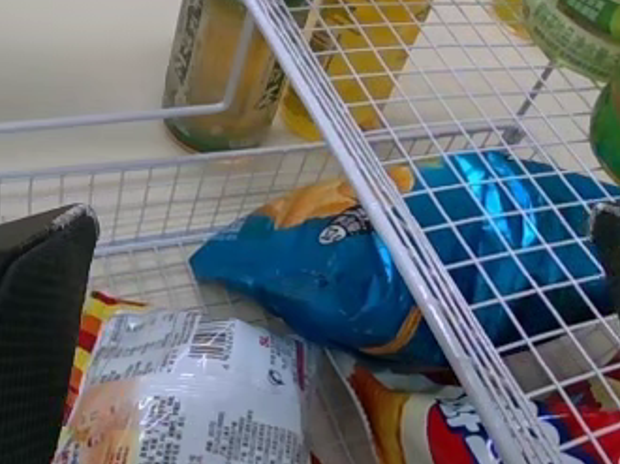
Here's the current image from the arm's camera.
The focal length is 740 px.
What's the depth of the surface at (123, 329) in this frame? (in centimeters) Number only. 28.8
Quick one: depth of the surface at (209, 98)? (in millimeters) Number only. 355
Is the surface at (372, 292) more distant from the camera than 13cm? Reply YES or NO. YES.
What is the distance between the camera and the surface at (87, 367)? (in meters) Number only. 0.273
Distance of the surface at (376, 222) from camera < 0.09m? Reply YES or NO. NO.
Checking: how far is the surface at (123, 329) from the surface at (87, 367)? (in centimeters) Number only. 2.1
